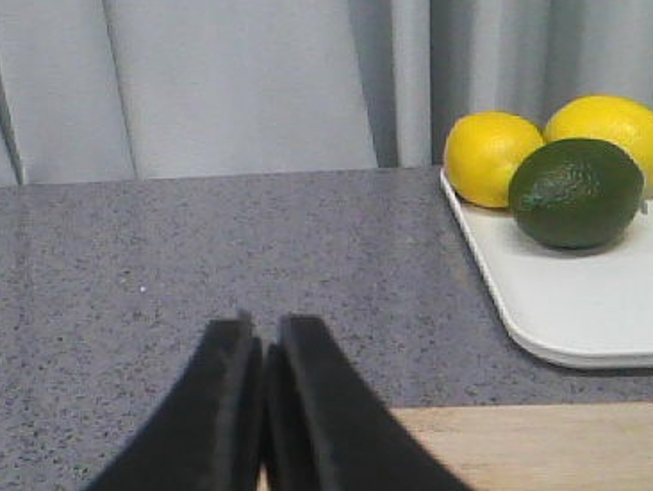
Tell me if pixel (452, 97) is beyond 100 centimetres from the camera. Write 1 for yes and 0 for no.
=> 0
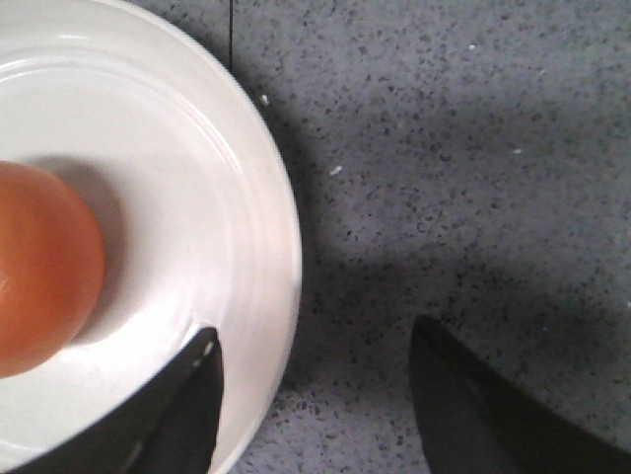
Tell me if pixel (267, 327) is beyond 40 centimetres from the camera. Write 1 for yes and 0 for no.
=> 0
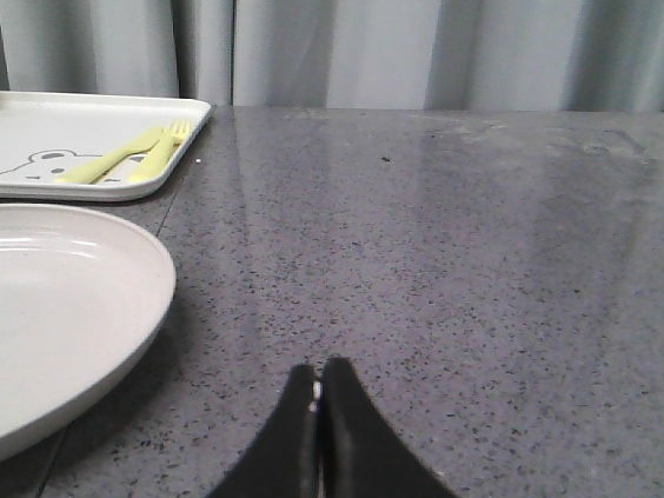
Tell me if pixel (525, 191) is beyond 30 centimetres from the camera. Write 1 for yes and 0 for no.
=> 1
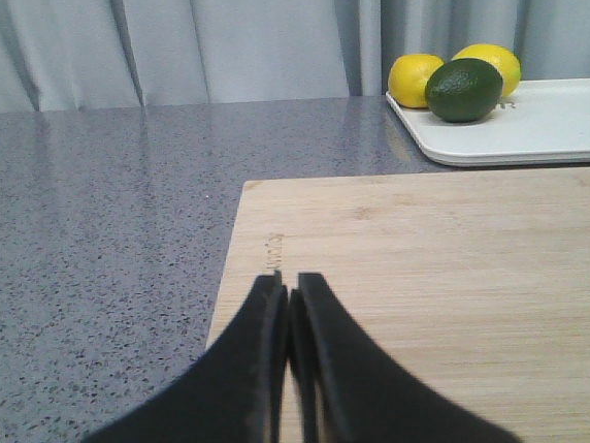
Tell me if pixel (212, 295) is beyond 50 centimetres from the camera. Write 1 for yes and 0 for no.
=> 0
